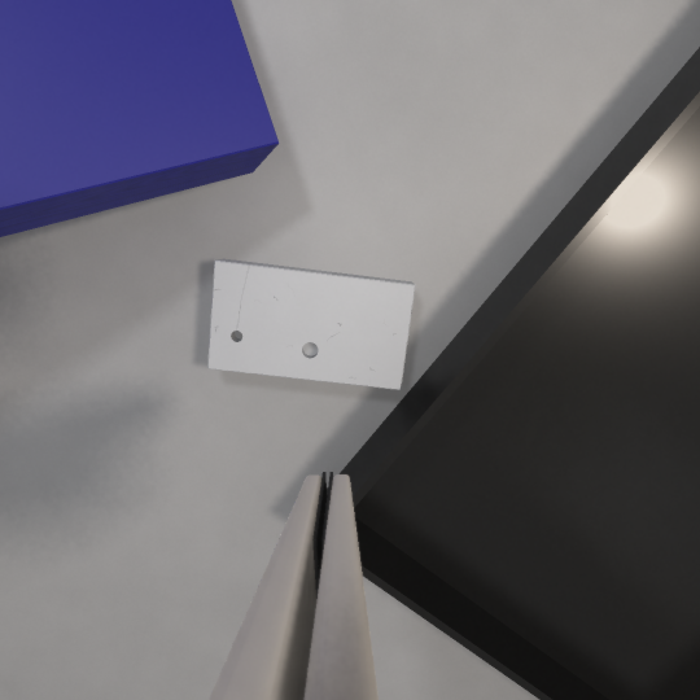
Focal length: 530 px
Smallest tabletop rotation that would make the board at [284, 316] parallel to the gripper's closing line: 8°
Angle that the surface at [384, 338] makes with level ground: 0°
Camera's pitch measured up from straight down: 12°
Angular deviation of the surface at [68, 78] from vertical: 66°
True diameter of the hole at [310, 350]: 0.7 centimetres
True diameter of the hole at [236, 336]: 0.5 centimetres
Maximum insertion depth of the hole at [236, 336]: 0.7 centimetres
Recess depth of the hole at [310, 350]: 0.5 centimetres
